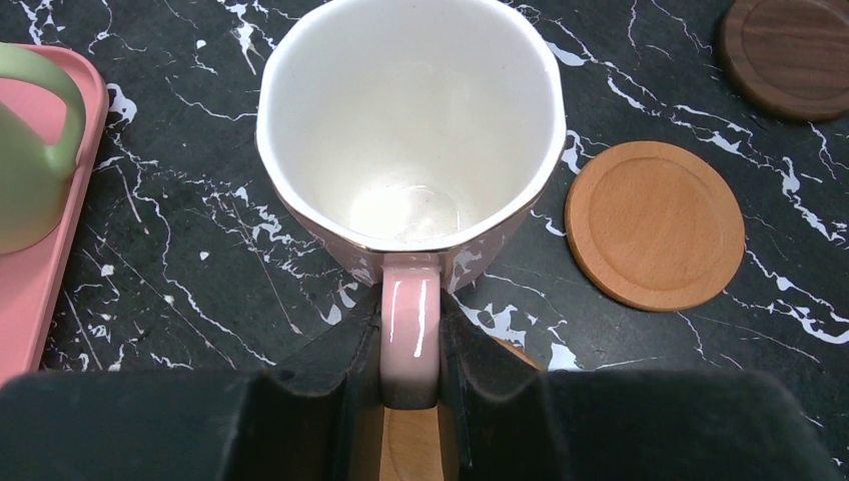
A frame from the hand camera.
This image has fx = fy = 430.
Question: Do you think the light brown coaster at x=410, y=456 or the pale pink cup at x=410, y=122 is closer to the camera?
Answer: the pale pink cup

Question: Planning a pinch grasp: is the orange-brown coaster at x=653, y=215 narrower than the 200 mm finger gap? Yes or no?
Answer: yes

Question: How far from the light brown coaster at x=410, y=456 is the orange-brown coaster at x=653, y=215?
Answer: 0.166 m

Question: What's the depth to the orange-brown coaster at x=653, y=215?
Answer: 0.219 m

